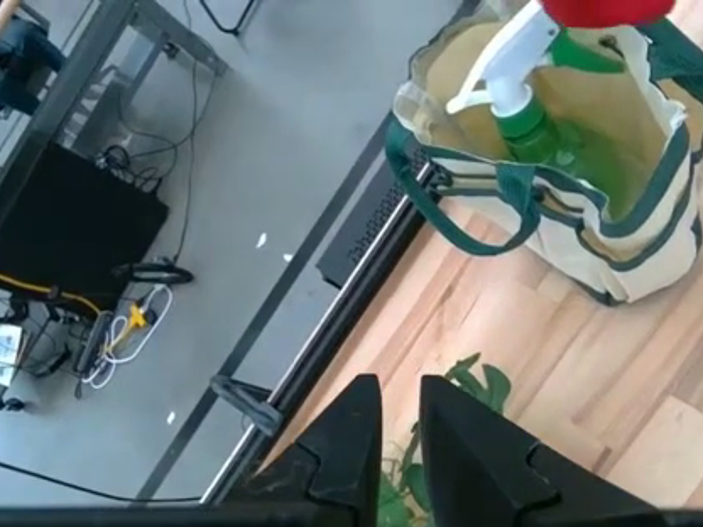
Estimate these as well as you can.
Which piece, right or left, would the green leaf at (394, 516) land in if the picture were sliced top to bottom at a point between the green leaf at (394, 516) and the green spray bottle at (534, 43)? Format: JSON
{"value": "left"}

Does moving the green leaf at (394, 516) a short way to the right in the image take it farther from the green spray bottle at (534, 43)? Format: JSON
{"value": "no"}

